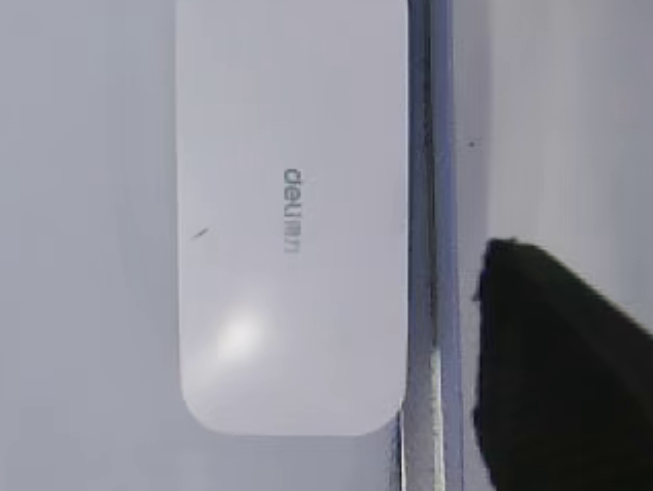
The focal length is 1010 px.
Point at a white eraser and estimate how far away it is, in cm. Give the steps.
Position in the image: (293, 93)
Opposite edges: (180, 194), (406, 194)
Size in pixels = 406 − 180 = 226 px
True size ≈ 6.3 cm
Depth = focal length × true size / size in pixels = 1010 × 6.3 / 226 = 28.2 cm
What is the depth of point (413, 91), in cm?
29.9
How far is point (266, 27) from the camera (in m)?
0.28
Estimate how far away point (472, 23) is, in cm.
29.9
